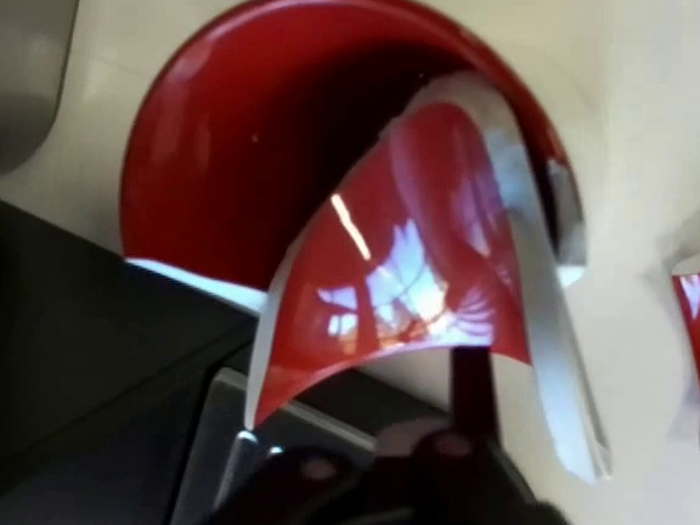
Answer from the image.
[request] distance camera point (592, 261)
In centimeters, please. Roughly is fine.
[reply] Roughly 26 centimeters.
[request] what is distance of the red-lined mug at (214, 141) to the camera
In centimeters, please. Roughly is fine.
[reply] Roughly 19 centimeters.
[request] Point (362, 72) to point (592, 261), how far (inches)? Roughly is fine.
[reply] Roughly 4 inches.
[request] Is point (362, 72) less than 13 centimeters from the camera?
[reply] Nope.
